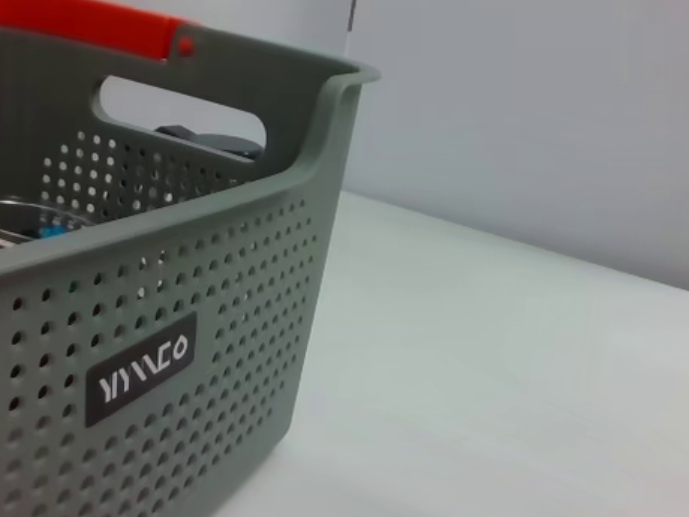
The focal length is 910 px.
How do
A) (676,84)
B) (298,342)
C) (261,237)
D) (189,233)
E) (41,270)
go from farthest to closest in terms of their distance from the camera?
(676,84), (298,342), (261,237), (189,233), (41,270)

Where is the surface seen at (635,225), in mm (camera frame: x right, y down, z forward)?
(276, -31, 882)

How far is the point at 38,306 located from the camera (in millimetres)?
249

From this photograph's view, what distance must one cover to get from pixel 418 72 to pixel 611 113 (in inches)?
7.46

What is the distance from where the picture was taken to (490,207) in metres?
0.927

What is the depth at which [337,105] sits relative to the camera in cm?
37.2

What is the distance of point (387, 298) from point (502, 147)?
291 mm

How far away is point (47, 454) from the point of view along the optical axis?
271 millimetres

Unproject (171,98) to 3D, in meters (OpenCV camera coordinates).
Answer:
(-0.138, -0.128, 0.731)

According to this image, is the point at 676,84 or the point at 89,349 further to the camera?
the point at 676,84

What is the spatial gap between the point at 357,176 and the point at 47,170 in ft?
1.584

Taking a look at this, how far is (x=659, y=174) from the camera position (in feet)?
2.833

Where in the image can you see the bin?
(72, 364)

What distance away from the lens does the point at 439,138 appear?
0.929 meters

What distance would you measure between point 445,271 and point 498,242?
132 mm

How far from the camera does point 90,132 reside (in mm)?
514

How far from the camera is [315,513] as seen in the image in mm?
414

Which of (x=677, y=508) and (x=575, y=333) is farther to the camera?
(x=575, y=333)
